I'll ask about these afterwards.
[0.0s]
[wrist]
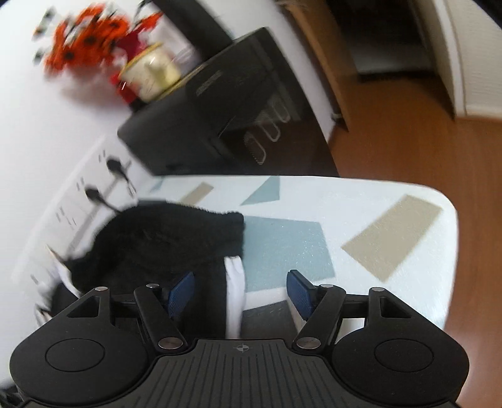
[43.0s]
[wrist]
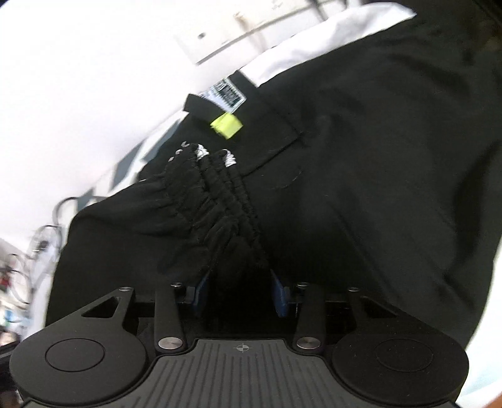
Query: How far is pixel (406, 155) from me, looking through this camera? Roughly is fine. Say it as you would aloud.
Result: six inches
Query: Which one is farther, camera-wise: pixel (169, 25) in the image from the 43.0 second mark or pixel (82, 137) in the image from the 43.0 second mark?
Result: pixel (82, 137) in the image from the 43.0 second mark
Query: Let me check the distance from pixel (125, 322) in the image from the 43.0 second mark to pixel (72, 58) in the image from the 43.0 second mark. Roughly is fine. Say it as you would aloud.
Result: twenty-two inches
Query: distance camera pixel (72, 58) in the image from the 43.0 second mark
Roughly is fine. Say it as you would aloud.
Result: twelve inches
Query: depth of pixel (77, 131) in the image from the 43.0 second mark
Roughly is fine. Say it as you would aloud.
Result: seventeen inches
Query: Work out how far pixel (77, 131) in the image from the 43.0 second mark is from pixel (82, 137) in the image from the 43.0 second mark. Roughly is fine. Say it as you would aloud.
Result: one inch
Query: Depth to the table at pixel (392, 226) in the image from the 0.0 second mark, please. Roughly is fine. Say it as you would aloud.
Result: six inches
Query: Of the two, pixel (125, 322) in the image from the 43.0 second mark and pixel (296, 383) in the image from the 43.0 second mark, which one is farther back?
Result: pixel (125, 322) in the image from the 43.0 second mark
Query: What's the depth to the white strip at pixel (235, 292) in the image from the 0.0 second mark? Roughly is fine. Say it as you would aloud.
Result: seven inches
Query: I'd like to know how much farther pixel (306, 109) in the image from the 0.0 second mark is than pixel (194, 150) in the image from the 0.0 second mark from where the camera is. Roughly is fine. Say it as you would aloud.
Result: six inches
